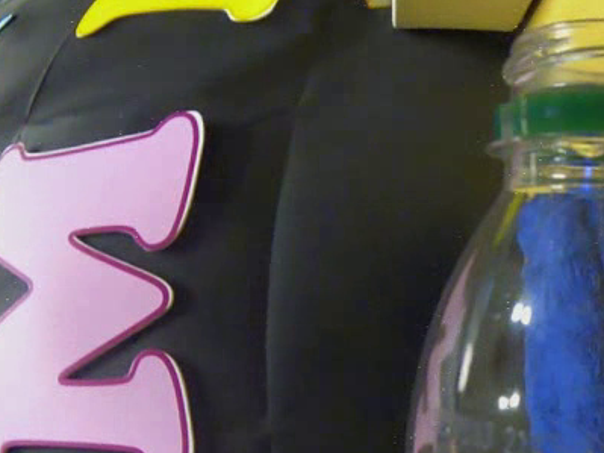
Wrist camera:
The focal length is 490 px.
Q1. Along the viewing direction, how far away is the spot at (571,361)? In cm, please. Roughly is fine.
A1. 5 cm.

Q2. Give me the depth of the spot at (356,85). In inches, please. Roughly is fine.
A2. 18 in.

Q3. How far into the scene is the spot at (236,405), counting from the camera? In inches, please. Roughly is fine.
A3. 15 in.

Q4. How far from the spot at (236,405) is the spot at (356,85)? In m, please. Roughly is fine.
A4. 0.34 m.

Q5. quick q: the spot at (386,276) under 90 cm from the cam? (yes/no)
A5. Yes.

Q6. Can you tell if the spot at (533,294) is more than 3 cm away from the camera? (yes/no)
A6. Yes.

